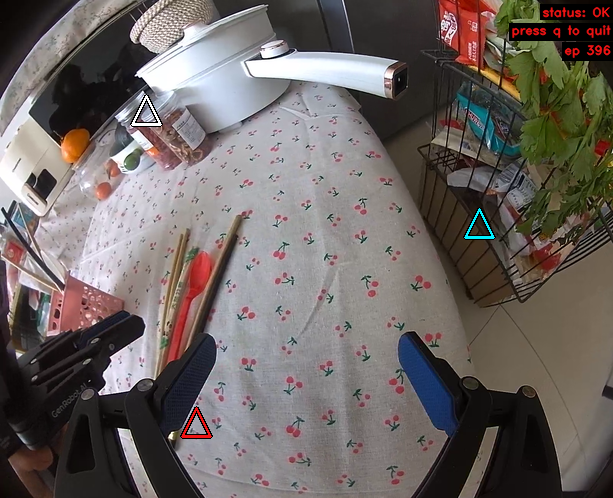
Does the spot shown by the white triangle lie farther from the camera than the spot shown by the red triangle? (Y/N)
Y
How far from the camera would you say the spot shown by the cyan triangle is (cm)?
around 27.5 centimeters
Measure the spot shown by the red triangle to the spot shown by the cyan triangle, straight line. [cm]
around 42.9 centimeters
